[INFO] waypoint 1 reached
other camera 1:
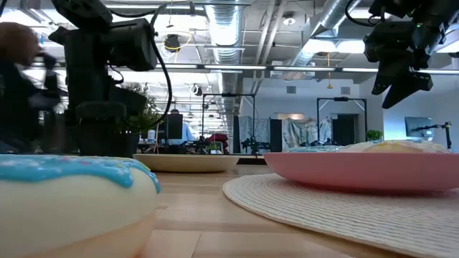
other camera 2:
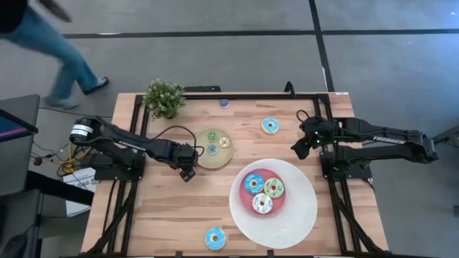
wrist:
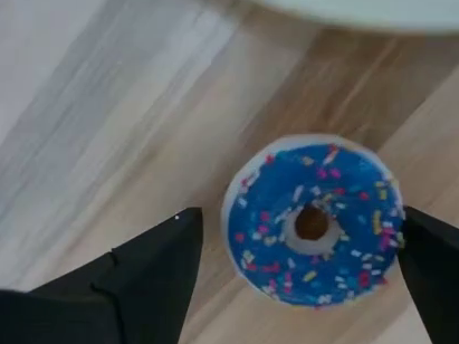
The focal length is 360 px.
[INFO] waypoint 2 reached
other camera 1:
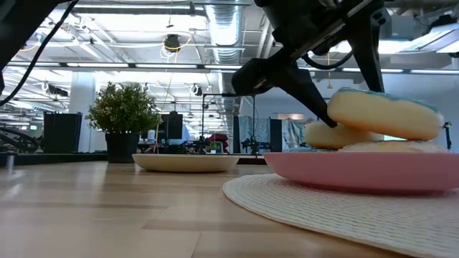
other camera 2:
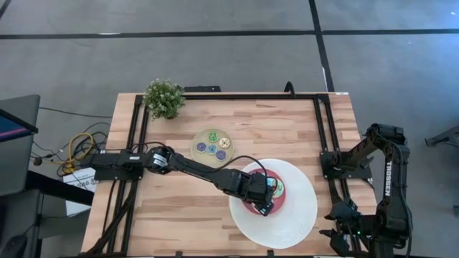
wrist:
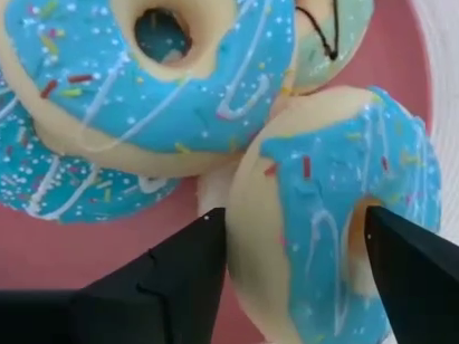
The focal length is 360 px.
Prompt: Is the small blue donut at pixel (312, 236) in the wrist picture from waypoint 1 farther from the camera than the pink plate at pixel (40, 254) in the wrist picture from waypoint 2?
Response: no

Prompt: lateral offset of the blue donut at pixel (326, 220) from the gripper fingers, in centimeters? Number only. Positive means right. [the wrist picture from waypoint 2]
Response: 0.5

